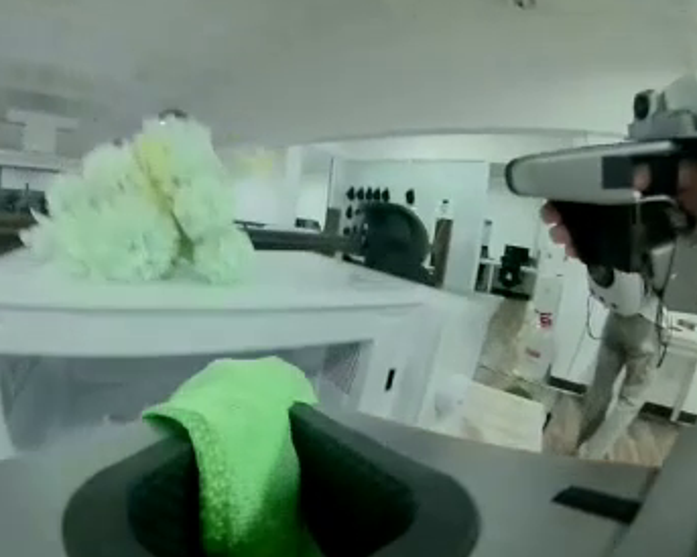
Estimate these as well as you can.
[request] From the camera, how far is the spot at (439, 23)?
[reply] Approx. 2.667m.
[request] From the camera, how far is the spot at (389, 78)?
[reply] Approx. 3.058m.
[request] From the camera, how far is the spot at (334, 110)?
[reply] Approx. 3.434m.
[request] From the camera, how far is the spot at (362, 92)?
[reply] Approx. 3.229m.
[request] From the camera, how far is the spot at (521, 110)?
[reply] Approx. 2.545m.
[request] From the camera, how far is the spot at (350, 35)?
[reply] Approx. 3.064m.
